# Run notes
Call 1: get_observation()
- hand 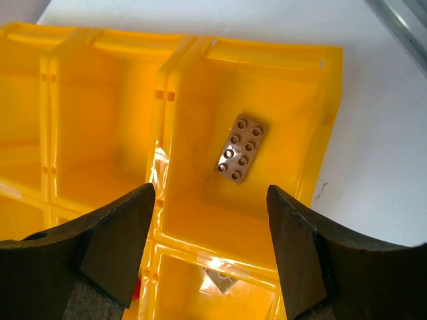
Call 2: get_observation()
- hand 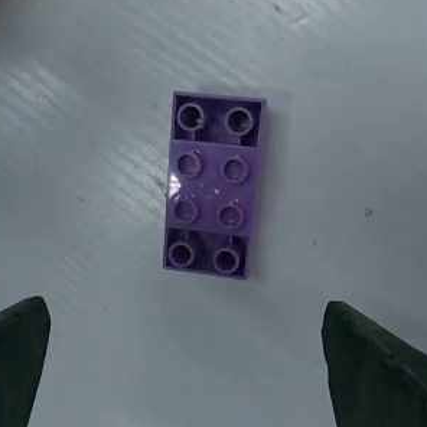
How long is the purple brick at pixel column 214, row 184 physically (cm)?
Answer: 6.2
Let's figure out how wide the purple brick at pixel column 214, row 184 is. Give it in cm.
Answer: 3.2
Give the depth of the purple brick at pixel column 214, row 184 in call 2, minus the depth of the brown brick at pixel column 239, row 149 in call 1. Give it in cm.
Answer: -6.1
